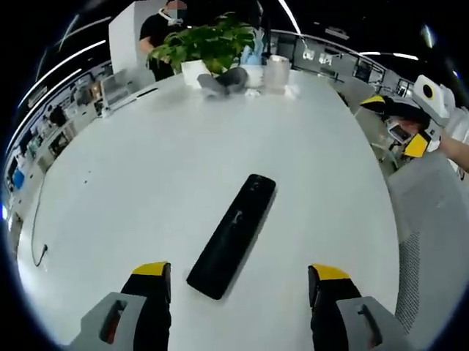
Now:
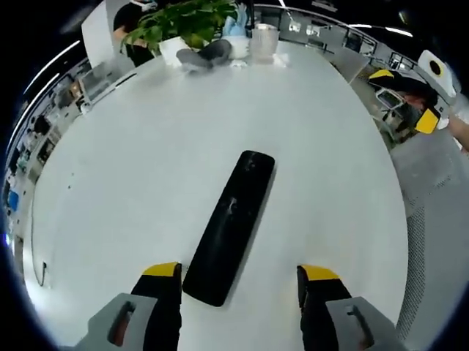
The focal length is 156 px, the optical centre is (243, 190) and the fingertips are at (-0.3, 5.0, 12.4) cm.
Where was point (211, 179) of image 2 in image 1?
[219, 194]
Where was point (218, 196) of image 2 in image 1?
[225, 208]
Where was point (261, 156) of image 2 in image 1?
[265, 179]
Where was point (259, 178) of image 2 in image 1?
[261, 197]
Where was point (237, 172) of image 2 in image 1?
[244, 191]
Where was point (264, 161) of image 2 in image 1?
[266, 184]
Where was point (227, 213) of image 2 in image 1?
[232, 222]
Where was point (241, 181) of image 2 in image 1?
[246, 198]
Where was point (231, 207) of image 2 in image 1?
[237, 218]
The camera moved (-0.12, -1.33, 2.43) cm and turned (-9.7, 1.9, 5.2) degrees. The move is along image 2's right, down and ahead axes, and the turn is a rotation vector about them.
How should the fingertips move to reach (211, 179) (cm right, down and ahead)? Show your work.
Same point in image 1: (219, 194)
Lens distortion: small
Without the rotation = (219, 194) rotated by (9.7, -1.9, -5.2) degrees = (213, 170)
Shift in y = 170 − 179 = -9 px, too small to triangulate
Depth by eye ≈ 16.3 cm
Right of the camera = (x − centre x) × depth / focal length = (211 − 243) × 16.3 / 156 = -3.3 cm
Down from the camera = (y − centre y) × depth / focal length = (179 − 190) × 16.3 / 156 = -1.1 cm
Offset = (right, down, depth) − fingertips = (-3.3, -1.1, 16.3) − (-0.3, 5.0, 12.4) = (-3.0, -6.1, 3.9) cm
Between the fingers? no
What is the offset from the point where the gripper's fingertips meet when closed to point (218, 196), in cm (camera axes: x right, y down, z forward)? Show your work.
Same point in image 1: (225, 208)
Lens distortion: small
Without the rotation = (225, 208) rotated by (9.7, -1.9, -5.2) degrees = (220, 183)
Shift in y = 183 − 196 = -13 px
Pixels from centre = 183 − 190 = -7 px
Depth = (focal length × move down − pixels from centre × move ahead) / shift = (156 × (-1.33) − (-7) × 2.43) / (-13) = (-207.48 − (-17.01)) / (-13) = -190.47 / (-13) = 14.7 cm
Right of the camera = (x − centre x) × depth / focal length = (218 − 243) × 14.7 / 156 = -2.4 cm
Down from the camera = (y − centre y) × depth / focal length = (196 − 190) × 14.7 / 156 = 0.6 cm
Offset = (right, down, depth) − fingertips = (-2.4, 0.6, 14.7) − (-0.3, 5.0, 12.4) = (-2.1, -4.4, 2.3) cm
Between the fingers? no
